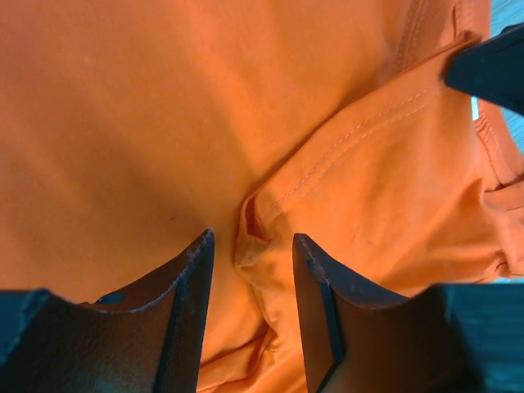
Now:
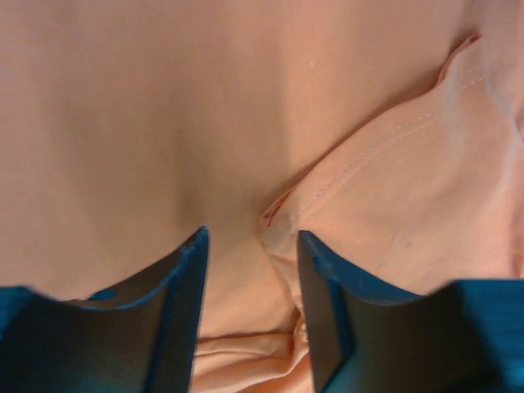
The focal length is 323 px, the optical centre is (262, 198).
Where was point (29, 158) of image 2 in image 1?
out of view
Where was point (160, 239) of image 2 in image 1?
hidden
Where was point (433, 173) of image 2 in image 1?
[312, 112]
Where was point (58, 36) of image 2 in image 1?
out of view
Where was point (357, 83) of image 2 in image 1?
[155, 53]
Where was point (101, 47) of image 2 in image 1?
out of view
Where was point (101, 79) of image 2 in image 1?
out of view
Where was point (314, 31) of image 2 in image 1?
[59, 15]
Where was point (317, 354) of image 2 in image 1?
on the gripper
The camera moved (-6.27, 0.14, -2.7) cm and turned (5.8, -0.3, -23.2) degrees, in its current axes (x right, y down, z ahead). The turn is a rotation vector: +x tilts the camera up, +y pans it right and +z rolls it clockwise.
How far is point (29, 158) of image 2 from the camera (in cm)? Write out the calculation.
Same point in image 1: out of view, so can't triangulate
Depth by eye ≈ 12.4 cm
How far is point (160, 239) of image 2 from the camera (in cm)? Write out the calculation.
Same point in image 1: hidden, so can't triangulate
Depth by eye ≈ 15.0 cm
